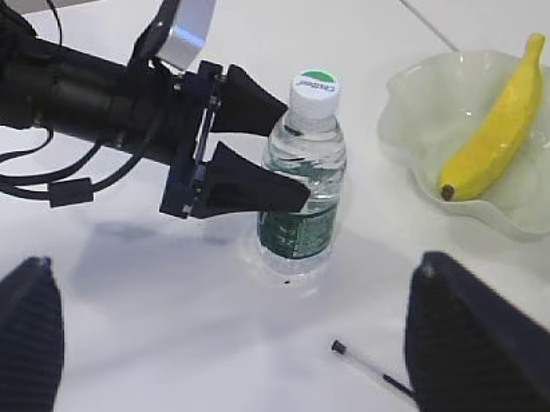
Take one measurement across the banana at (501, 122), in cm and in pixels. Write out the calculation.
Actual span ~ 3.7 cm
Endpoints: (488, 113), (523, 137)
Apparent span = sqrt((523 - 488)**2 + (137 - 113)**2) = 42 px
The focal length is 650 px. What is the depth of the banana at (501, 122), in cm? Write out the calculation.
Distance = focal length * actual span / apparent span = 650 * 3.7 / 42 = 57.3 cm
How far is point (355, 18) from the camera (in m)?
0.79
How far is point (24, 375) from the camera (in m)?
0.10
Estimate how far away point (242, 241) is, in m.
0.55
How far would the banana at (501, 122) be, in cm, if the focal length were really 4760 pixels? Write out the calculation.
Distance = focal length * actual span / apparent span = 4760 * 3.7 / 42 = 419.3 cm
